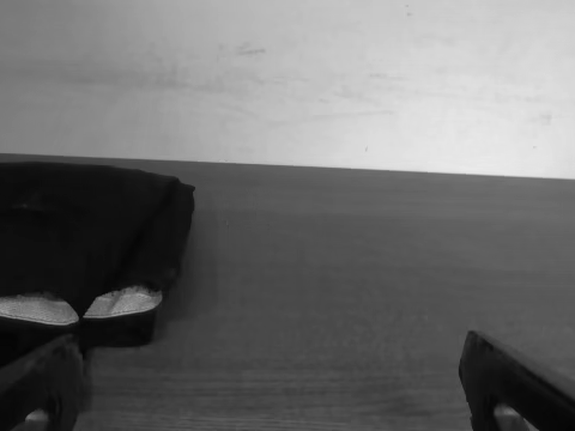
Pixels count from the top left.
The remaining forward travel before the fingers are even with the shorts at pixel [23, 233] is 8.0 in.
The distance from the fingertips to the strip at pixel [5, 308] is 9.9 in.
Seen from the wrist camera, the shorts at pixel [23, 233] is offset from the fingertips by 8.0 in to the left.
